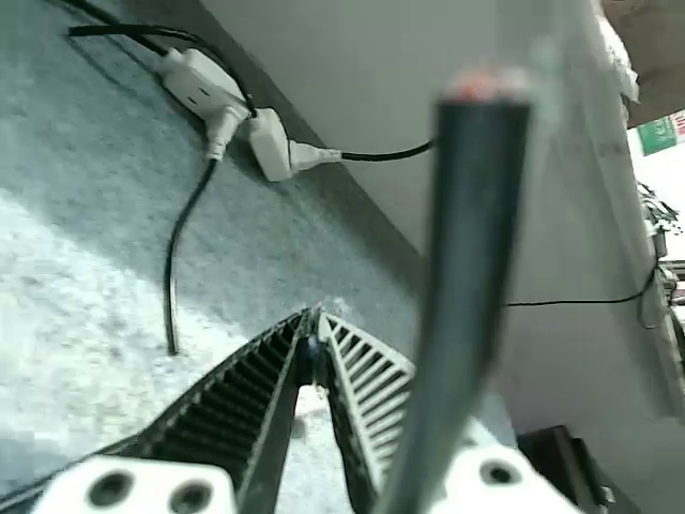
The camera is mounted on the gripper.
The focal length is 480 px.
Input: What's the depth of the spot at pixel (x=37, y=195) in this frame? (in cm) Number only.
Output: 19.3
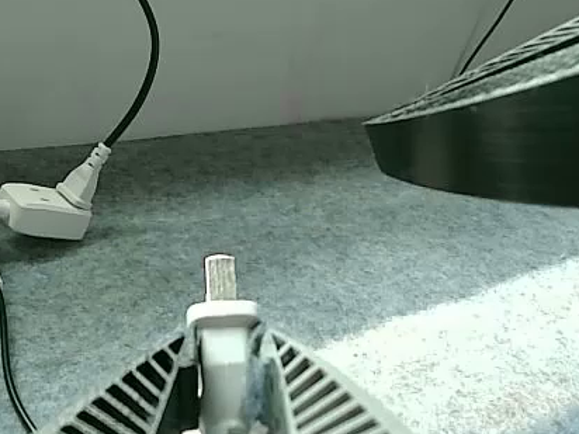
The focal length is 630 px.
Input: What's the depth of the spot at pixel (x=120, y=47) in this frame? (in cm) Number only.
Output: 47.2
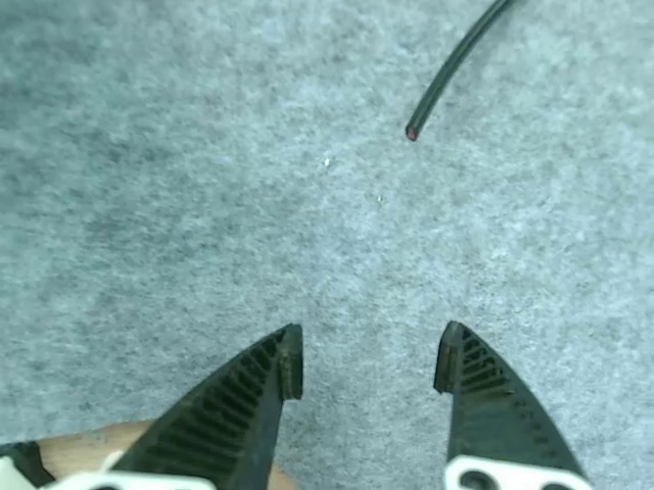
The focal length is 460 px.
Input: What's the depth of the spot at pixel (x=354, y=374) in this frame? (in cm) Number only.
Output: 15.3
